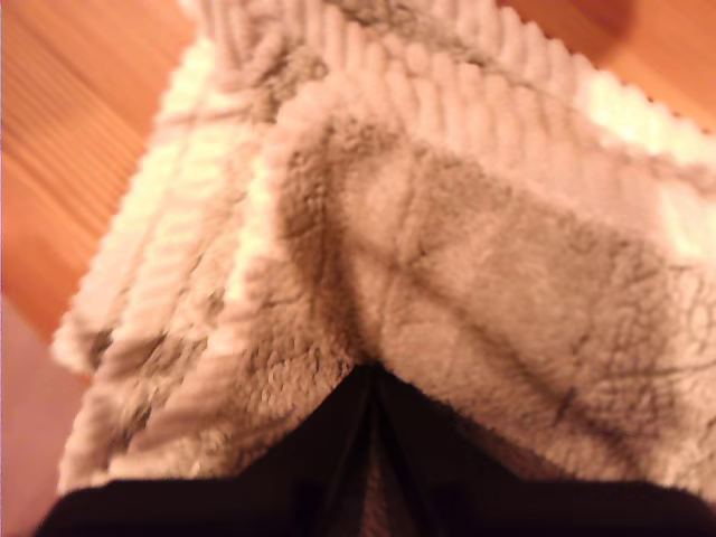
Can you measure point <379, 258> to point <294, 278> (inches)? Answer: about 0.9 inches
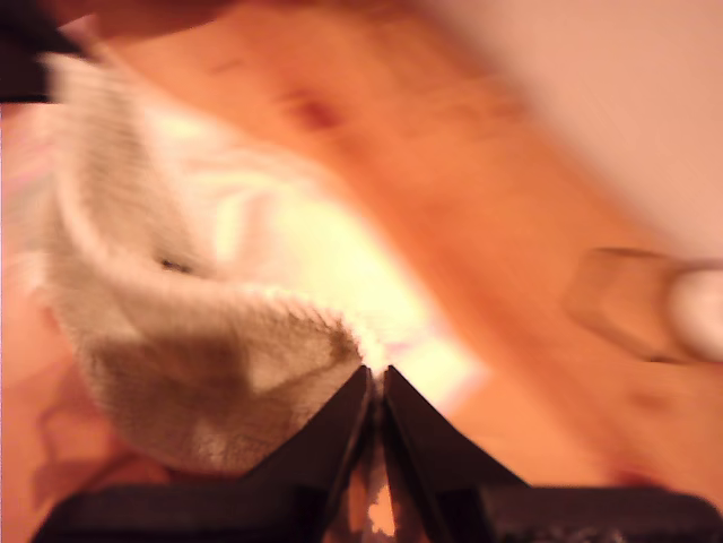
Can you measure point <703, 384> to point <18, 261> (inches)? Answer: about 20.6 inches
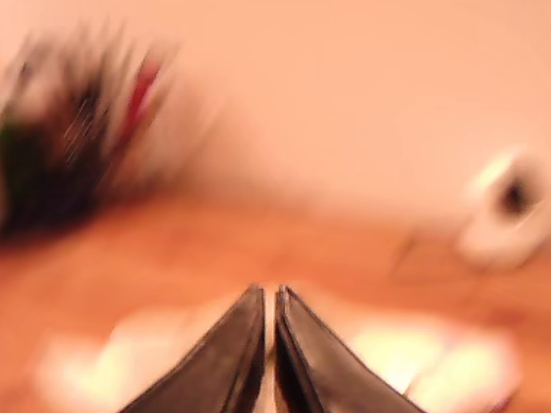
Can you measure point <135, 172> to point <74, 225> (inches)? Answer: about 6.4 inches
